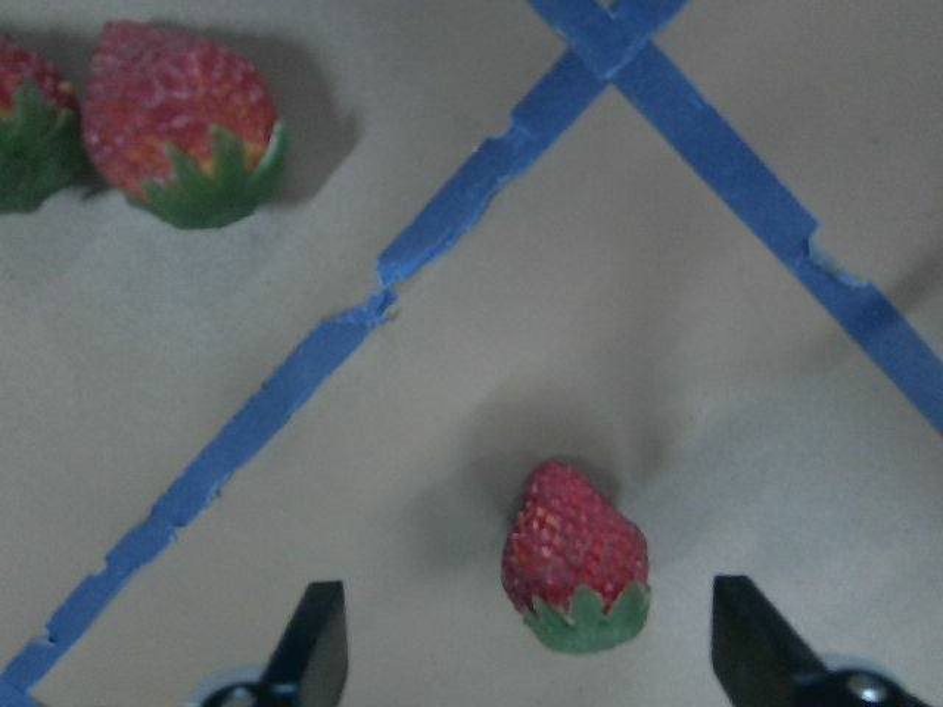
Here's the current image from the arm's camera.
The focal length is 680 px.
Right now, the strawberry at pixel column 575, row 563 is 3.0 cm from the gripper tips.
